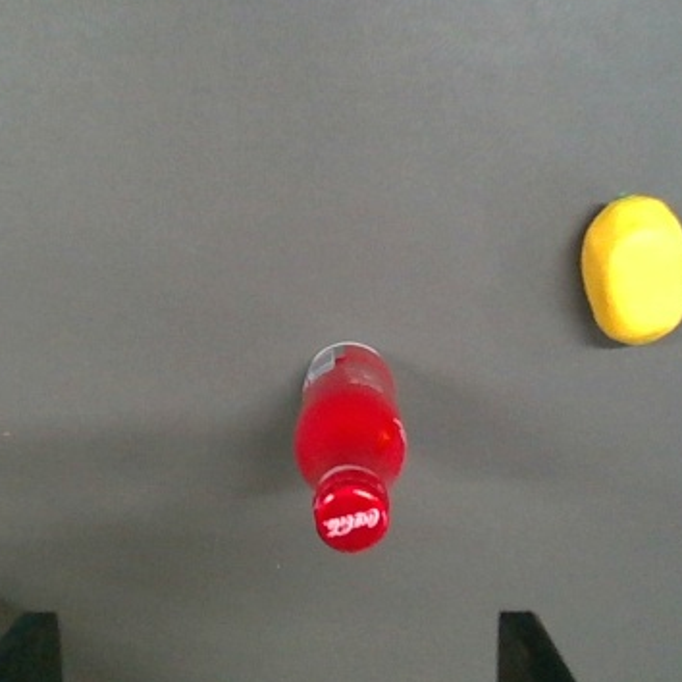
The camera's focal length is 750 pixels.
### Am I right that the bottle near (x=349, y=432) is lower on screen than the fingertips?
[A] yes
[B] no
B

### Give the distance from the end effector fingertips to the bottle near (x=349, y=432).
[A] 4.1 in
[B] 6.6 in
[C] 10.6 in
B

